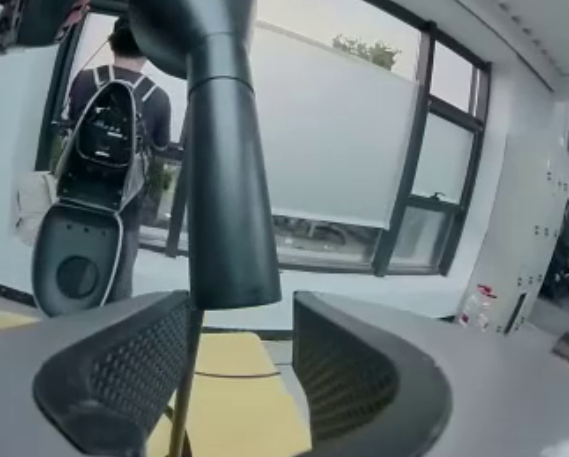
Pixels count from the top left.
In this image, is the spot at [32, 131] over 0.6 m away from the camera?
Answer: Yep.
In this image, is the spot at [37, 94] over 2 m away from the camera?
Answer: Nope.
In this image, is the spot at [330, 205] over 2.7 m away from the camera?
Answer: Nope.
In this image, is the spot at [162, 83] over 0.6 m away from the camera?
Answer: Yep.
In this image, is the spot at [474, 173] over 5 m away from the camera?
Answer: Nope.
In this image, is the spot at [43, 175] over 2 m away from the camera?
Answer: Nope.
